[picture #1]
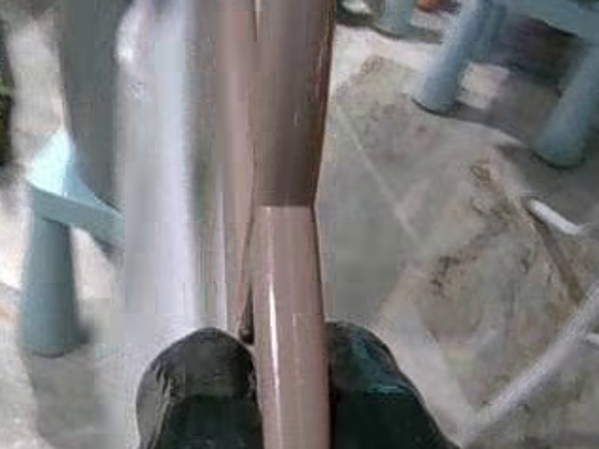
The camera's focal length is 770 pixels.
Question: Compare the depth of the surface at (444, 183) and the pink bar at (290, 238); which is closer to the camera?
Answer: The pink bar at (290, 238) is the nearer one.

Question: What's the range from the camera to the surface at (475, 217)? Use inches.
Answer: Maybe 50.7 inches.

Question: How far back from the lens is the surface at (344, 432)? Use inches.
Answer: About 2.6 inches.

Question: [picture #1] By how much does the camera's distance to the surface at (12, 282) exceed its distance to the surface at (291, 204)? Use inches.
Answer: Roughly 36.8 inches.

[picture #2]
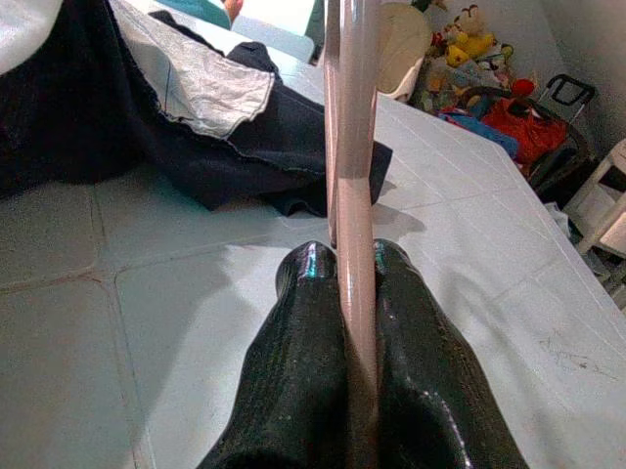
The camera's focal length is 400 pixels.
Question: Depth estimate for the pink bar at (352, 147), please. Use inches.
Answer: The pink bar at (352, 147) sits about 3.1 inches away.

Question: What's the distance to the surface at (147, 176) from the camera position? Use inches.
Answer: It's 9.2 inches away.

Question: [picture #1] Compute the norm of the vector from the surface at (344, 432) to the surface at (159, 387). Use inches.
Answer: Around 0.8 inches.

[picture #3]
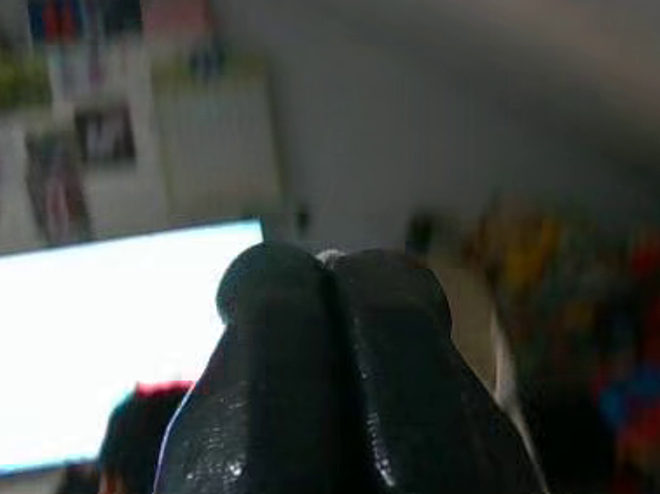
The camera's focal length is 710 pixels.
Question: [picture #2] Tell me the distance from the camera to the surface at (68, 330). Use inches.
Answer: Looks like 5.7 inches.

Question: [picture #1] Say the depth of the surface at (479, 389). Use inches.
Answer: The camera is 40.5 inches from the surface at (479, 389).

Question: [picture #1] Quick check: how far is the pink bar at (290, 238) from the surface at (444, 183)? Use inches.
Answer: About 50.6 inches.

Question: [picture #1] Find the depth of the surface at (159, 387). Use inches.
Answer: About 3.0 inches.

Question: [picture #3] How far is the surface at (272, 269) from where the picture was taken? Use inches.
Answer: About 3.5 inches from the camera.

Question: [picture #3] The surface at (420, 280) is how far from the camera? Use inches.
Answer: That's 3.5 inches.

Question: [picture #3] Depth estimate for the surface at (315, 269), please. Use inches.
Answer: I'd estimate 3.6 inches.

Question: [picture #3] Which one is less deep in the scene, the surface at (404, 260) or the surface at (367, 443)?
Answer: The surface at (367, 443), by the look of it.

